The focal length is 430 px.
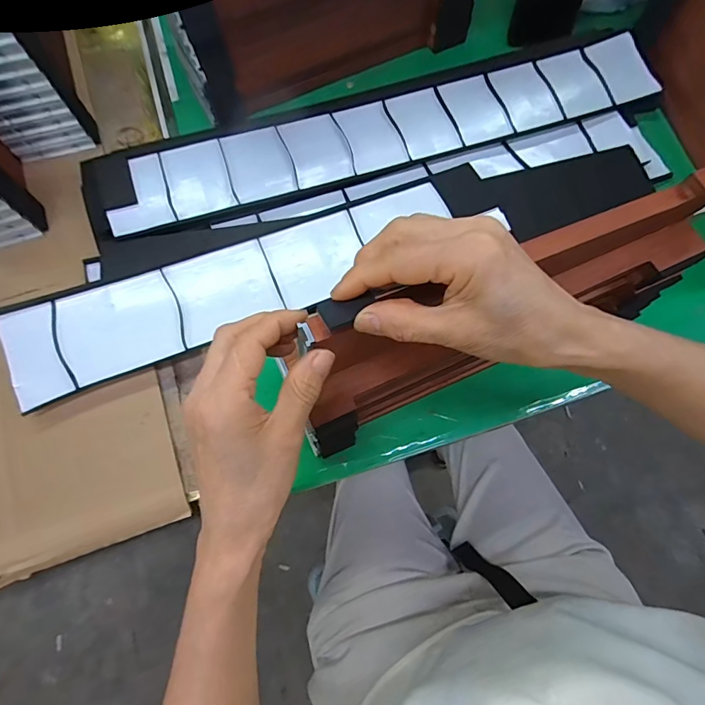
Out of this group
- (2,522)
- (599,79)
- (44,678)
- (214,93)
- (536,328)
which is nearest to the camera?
(536,328)

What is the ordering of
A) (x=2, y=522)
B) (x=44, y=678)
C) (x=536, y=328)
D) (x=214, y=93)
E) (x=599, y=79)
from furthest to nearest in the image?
(x=44, y=678), (x=599, y=79), (x=214, y=93), (x=2, y=522), (x=536, y=328)

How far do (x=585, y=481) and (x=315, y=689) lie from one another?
853 millimetres

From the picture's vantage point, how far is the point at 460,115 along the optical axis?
49.1cm

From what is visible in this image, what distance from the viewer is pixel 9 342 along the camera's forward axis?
0.388 metres

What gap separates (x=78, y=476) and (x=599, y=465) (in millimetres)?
1073

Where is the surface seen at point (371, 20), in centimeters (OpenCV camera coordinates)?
(2.3, -39.7, 51.7)

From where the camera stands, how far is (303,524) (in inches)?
39.15

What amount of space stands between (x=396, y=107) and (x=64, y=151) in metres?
0.376

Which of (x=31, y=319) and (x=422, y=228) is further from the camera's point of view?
(x=31, y=319)

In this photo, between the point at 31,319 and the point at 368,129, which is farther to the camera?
the point at 368,129

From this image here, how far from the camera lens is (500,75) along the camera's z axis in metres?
0.504

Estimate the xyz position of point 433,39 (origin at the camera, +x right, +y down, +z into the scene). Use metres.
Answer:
(0.105, -0.404, 0.558)

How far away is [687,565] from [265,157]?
121.9 centimetres

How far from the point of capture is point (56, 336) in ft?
1.277

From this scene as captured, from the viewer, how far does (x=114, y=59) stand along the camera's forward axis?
1.763ft

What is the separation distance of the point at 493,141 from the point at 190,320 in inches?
15.28

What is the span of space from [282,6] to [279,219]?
0.210 metres

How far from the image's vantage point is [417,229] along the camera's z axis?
0.214 meters

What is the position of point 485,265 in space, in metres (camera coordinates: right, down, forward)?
(0.058, -0.038, 0.190)

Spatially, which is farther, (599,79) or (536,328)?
(599,79)

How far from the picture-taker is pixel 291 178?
46.2cm

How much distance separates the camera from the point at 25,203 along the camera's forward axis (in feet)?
1.416
